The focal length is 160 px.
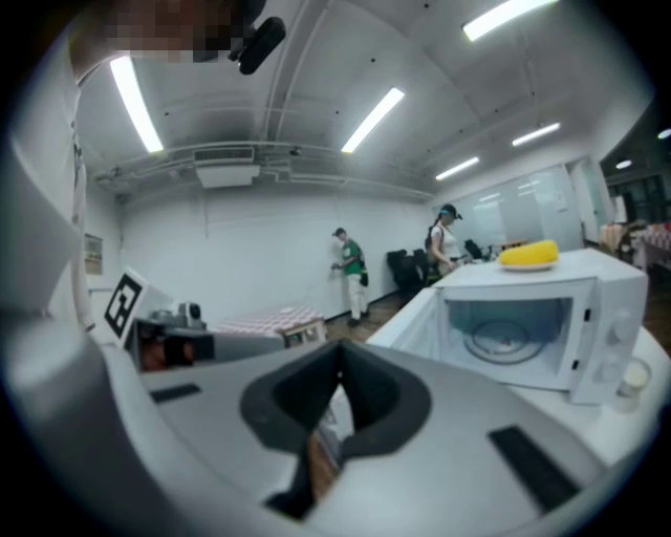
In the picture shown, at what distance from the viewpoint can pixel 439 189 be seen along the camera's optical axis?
4846mm

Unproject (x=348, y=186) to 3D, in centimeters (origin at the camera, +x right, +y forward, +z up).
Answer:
(24.1, 371.9, 194.9)

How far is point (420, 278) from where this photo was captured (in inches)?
126.44

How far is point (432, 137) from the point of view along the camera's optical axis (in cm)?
313.6

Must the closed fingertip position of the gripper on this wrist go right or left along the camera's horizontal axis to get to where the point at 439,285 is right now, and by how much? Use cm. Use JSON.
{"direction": "right", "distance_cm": 25.2}

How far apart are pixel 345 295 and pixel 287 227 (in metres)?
1.856

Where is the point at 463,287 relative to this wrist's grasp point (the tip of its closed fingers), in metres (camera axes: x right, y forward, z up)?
(0.279, 0.183, 0.001)

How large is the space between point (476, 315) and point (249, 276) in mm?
2962

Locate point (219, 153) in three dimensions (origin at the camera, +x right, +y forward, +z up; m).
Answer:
(-1.718, 1.672, 1.588)

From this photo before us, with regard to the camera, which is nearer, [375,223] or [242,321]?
[242,321]

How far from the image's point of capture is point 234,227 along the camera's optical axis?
2500 millimetres

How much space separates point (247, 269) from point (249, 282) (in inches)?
9.50

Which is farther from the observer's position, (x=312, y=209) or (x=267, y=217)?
(x=312, y=209)

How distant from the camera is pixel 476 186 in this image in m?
3.719

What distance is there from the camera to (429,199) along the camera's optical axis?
5312 mm

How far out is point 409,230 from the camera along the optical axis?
4655 millimetres

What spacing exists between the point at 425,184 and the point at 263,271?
19.841 ft

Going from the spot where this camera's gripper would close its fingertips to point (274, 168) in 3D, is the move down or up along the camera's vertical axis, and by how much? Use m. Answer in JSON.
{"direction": "up", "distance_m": 1.683}

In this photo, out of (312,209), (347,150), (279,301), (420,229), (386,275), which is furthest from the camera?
(420,229)

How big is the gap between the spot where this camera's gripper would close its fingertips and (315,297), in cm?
306.5

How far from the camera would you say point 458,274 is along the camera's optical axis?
15.76 inches

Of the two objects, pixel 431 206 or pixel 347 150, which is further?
pixel 431 206

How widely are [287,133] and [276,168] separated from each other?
2.669 ft

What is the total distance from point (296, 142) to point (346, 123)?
1066 mm

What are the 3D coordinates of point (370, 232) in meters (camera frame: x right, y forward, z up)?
(0.798, 3.894, 0.796)

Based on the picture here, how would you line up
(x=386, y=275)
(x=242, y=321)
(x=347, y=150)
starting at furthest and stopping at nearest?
(x=386, y=275), (x=347, y=150), (x=242, y=321)

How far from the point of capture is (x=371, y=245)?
12.661 ft
